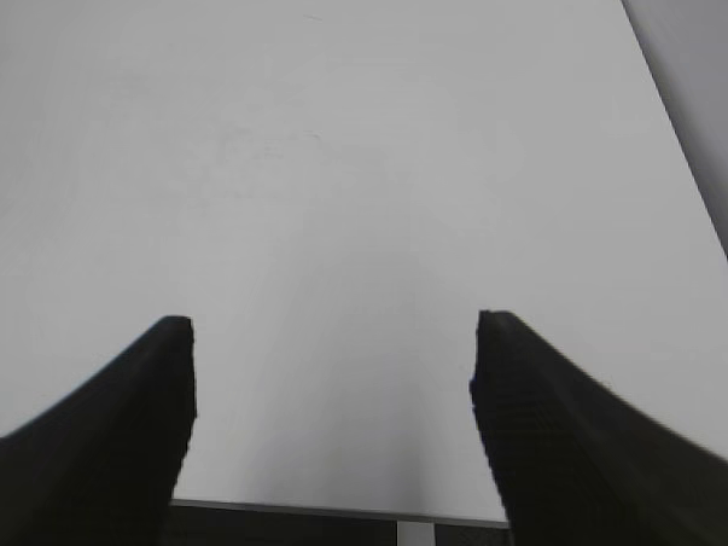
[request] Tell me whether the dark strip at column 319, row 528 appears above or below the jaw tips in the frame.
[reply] Below.
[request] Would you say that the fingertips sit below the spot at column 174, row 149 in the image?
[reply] Yep.
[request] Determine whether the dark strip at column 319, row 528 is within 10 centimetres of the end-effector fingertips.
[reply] Nope.
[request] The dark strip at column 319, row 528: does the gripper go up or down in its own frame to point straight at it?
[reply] Down.
